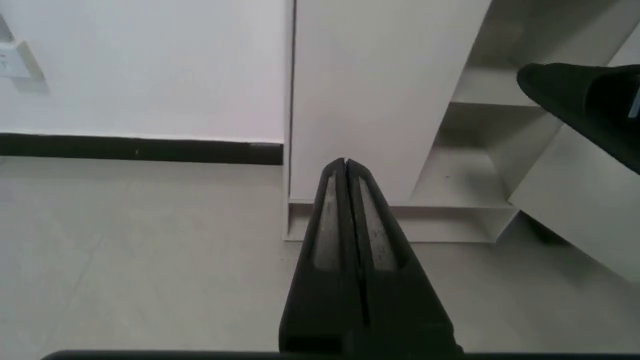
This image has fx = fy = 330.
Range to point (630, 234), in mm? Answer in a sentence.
Relative to the camera, point (630, 234) sits at a depth of 535 millimeters.
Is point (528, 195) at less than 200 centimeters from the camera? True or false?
true
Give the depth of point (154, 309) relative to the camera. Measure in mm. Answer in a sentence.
The camera is separated from point (154, 309) by 626 millimeters.
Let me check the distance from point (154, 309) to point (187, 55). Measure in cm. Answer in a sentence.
From point (154, 309) to point (187, 55) it is 53.9 centimeters.
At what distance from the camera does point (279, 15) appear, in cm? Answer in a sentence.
The estimated depth of point (279, 15) from the camera is 67.5 centimeters.
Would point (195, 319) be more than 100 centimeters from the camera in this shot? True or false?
false
